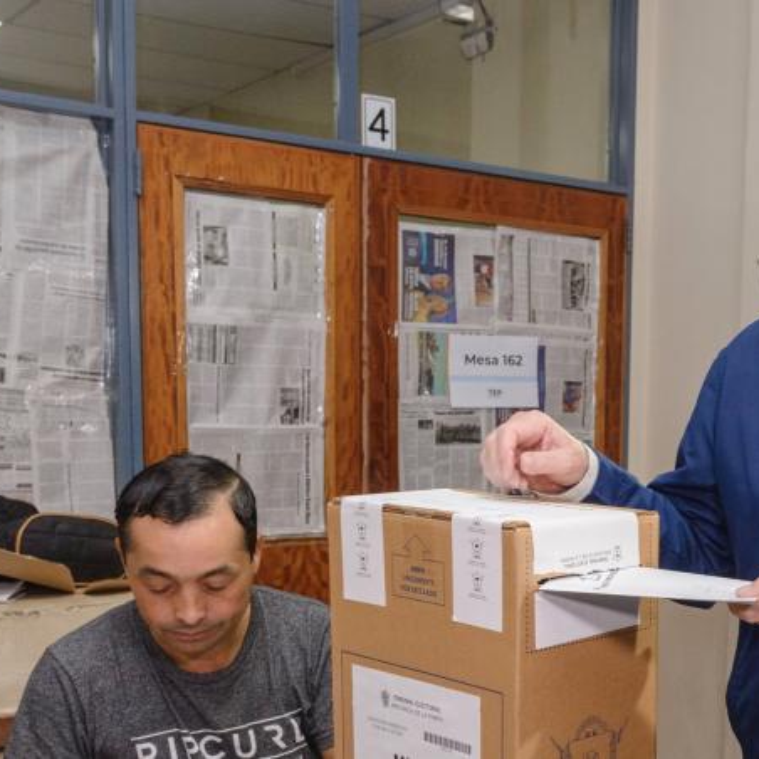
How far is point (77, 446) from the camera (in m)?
2.598
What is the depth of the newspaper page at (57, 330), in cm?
258.4
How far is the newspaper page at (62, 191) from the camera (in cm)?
256.4
